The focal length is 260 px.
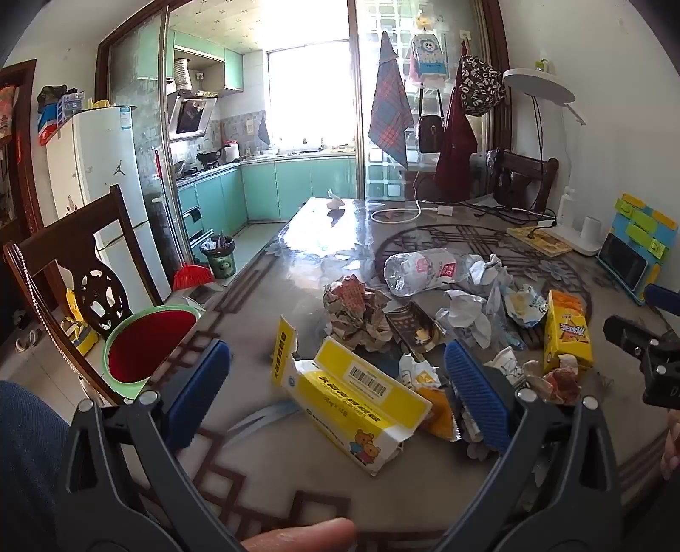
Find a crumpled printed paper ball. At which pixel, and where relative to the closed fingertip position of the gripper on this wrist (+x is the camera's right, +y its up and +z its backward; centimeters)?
[353,310], offset (1.5, -1.0, -13.4)

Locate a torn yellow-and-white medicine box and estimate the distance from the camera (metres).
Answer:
[357,399], 0.192 metres

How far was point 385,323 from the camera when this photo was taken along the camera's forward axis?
10.92 inches

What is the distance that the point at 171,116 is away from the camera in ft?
5.92

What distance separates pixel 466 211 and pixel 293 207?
7.873 feet

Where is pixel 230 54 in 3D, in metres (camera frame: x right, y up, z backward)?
(-1.329, 2.586, -2.201)

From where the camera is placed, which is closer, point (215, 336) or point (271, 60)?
point (215, 336)

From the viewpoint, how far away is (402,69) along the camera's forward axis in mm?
968

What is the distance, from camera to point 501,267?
31.6 cm

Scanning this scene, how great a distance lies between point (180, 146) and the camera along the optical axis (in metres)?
2.27

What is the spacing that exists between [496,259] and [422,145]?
3.192 ft

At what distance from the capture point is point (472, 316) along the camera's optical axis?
0.23 meters

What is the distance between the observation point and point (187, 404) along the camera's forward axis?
0.07 m

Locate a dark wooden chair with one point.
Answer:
(77,263)

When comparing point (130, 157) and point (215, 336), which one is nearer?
point (215, 336)

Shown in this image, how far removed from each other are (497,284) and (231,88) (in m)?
3.42

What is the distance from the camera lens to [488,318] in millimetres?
263

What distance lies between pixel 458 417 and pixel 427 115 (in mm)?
1236

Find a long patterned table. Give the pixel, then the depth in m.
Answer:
(306, 255), 0.492 m

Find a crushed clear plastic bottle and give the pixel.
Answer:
(421,270)

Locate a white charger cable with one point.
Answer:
[400, 215]

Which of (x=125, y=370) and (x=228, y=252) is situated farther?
(x=228, y=252)

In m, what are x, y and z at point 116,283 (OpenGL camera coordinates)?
(-0.608, -0.046, -0.521)
